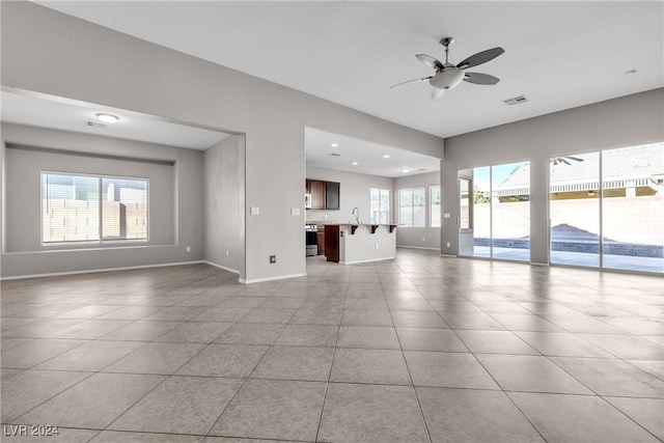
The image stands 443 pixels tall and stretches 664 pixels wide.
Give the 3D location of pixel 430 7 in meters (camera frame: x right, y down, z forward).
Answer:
(1.10, -2.40, 3.15)

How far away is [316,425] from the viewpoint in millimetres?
1409

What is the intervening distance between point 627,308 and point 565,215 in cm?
361

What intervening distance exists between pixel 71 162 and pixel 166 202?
77.8 inches

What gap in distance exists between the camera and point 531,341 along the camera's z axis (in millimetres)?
2391

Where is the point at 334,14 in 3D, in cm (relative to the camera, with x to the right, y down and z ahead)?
(3, -237, 320)

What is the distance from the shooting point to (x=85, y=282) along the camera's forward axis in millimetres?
4914

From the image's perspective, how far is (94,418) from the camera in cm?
146

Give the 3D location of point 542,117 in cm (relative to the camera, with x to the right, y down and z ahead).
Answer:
(484, -239, 645)

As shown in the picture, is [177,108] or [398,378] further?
[177,108]

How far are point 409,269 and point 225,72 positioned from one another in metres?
5.09

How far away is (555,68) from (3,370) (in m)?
7.16

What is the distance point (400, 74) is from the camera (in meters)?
4.52

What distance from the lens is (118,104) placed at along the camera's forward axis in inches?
134

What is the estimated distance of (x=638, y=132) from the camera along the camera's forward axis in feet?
17.4

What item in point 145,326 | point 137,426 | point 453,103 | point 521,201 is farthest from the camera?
point 521,201

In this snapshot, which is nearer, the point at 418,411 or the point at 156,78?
the point at 418,411

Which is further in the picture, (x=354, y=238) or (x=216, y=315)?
(x=354, y=238)

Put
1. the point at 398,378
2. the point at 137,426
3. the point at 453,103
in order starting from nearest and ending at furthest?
the point at 137,426 → the point at 398,378 → the point at 453,103

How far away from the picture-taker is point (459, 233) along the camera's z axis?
26.1 ft

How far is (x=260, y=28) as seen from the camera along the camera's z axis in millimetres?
3445

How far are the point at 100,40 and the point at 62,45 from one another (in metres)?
0.37

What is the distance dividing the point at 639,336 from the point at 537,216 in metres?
4.72
